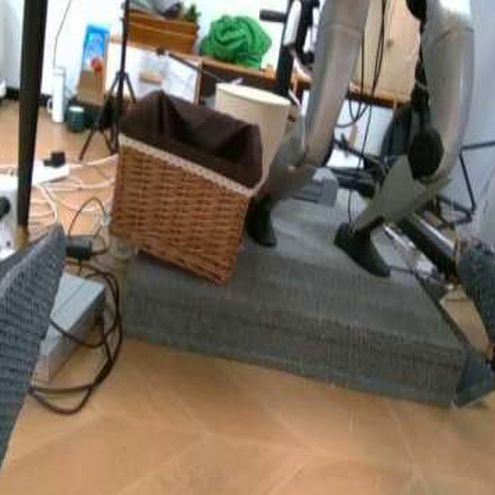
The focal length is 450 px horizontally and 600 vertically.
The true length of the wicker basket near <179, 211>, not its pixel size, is 290 millimetres.
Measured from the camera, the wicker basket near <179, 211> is 999 millimetres away.
